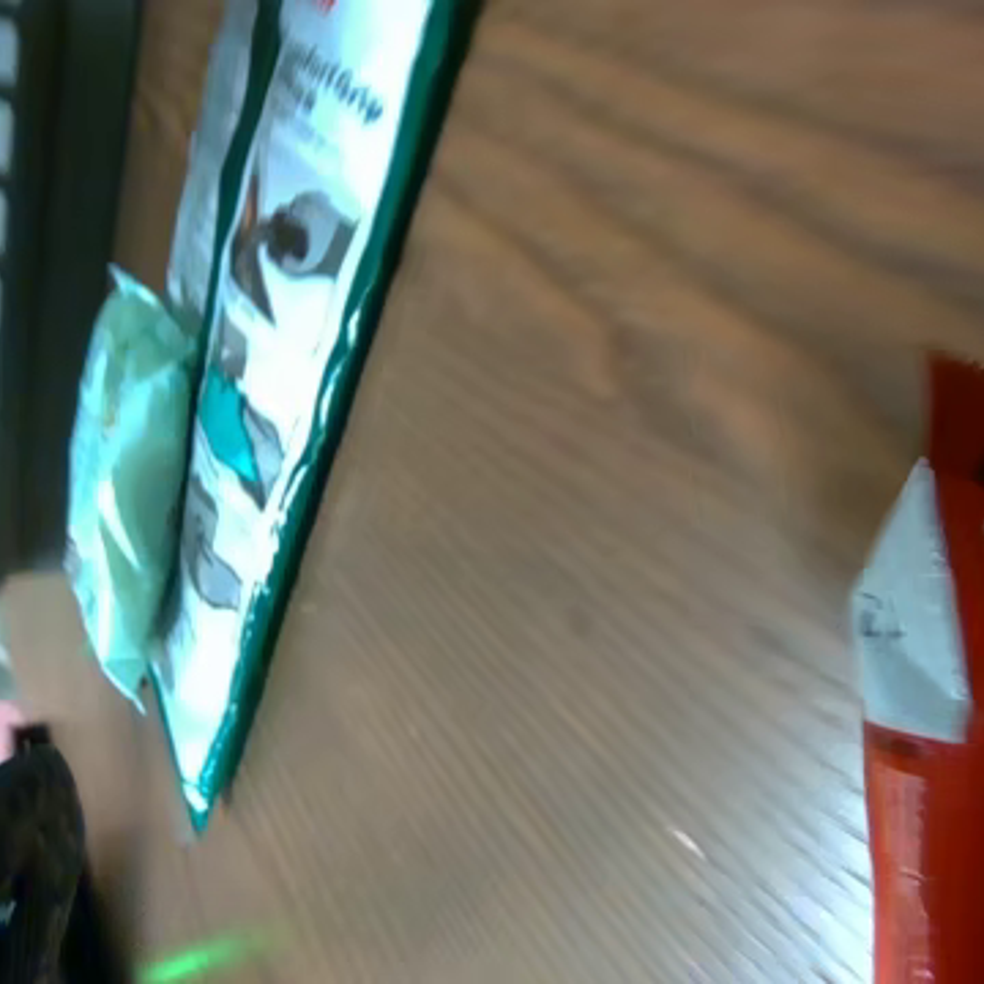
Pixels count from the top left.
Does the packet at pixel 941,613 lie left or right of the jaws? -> Right
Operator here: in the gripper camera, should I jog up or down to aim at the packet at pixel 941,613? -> Up
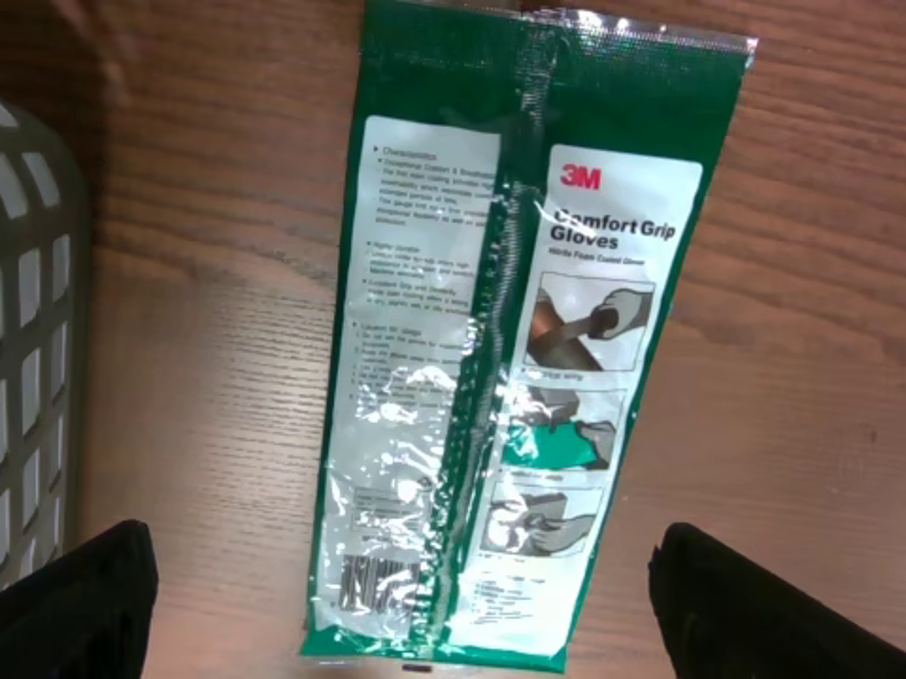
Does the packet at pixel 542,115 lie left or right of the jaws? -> Right
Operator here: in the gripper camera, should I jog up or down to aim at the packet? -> Up
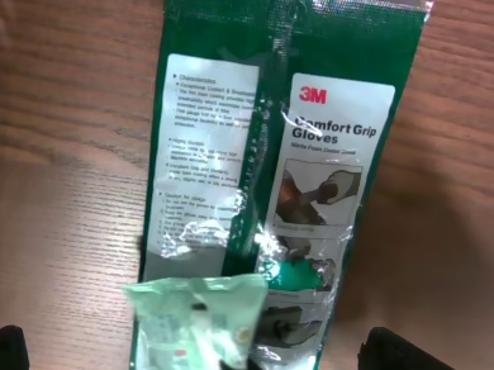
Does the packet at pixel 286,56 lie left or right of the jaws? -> Right
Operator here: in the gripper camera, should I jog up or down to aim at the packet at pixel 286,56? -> Up
